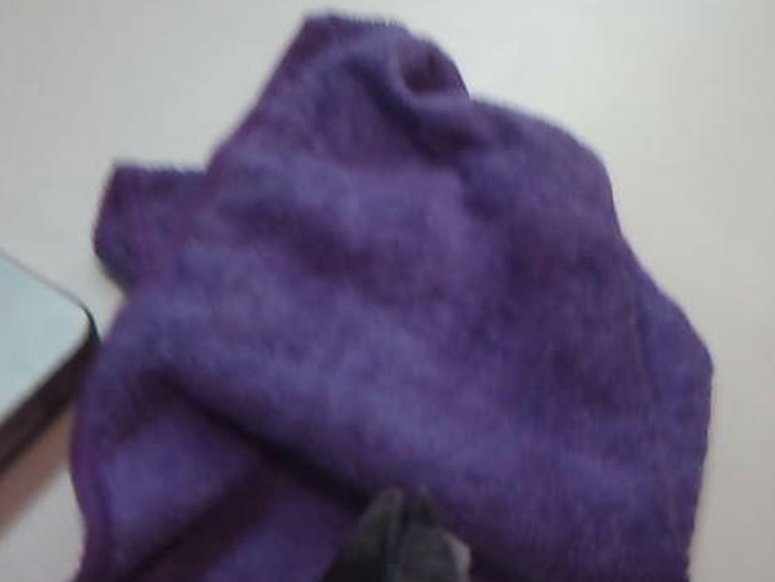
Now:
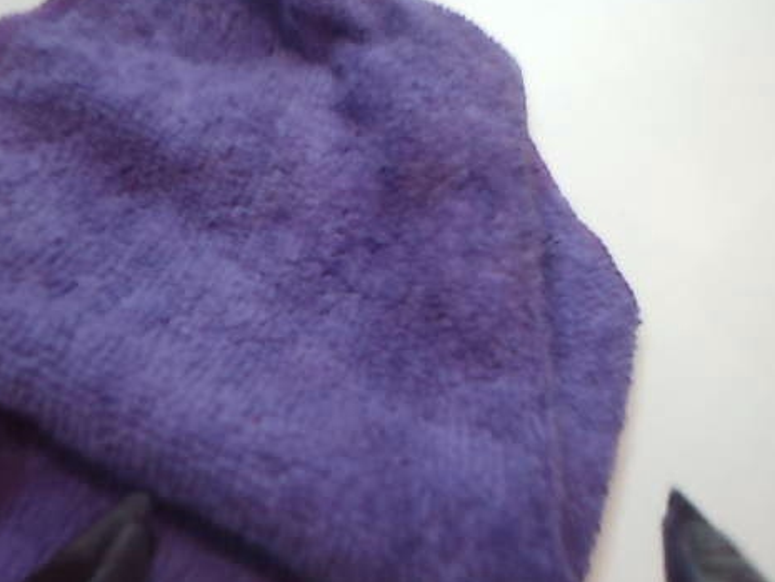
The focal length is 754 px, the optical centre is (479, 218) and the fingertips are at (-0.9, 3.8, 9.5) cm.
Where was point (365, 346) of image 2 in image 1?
[513, 393]
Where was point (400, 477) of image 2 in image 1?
[560, 489]
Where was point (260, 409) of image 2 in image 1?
[457, 441]
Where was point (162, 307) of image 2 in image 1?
[369, 366]
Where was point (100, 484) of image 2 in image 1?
[328, 495]
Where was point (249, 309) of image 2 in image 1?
[425, 365]
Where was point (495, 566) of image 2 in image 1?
[635, 551]
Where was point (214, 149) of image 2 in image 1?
[382, 241]
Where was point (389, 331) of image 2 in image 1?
[529, 381]
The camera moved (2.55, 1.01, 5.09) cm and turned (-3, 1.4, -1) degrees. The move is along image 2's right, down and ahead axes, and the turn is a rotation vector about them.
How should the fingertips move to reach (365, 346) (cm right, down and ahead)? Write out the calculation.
Match in image 1: (513, 393)
Lens distortion: small
Corrected for the turn = (513, 393) rotated by (3, -1.4, 1) degrees = (492, 352)
Parallax in x = 492 − 365 = 127 px
Pixels from centre = 492 − 479 = 13 px
Depth = (focal length × move right − pixels from centre × move ahead) / parallax = (754 × 2.55 − 13 × 5.09) / 127 = (1922.7 − 66.17) / 127 = 1856.53 / 127 = 14.6 cm
Right of the camera = (x − centre x) × depth / focal length = (365 − 479) × 14.6 / 754 = -2.2 cm
Down from the camera = (y − centre y) × depth / focal length = (346 − 218) × 14.6 / 754 = 2.5 cm
From the fingertips = (right, down, depth) − fingertips = (-2.2, 2.5, 14.6) − (-0.9, 3.8, 9.5) = (-1.3, -1.3, 5.1) cm
Between the fingers? no
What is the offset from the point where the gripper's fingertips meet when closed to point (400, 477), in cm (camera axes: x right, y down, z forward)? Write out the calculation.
Match in image 1: (560, 489)
Lens distortion: small
Corrected for the turn = (560, 489) rotated by (3, -1.4, 1) degrees = (536, 446)
Parallax in x = 536 − 400 = 136 px
Pixels from centre = 536 − 479 = 57 px
Depth = (focal length × move right − pixels from centre × move ahead) / parallax = (754 × 2.55 − 57 × 5.09) / 136 = (1922.7 − 290.13) / 136 = 1632.57 / 136 = 12.0 cm
Right of the camera = (x − centre x) × depth / focal length = (400 − 479) × 12.0 / 754 = -1.3 cm
Down from the camera = (y − centre y) × depth / focal length = (477 − 218) × 12.0 / 754 = 4.1 cm
From the fingertips = (right, down, depth) − fingertips = (-1.3, 4.1, 12.0) − (-0.9, 3.8, 9.5) = (-0.4, 0.3, 2.5) cm
Between the fingers? no
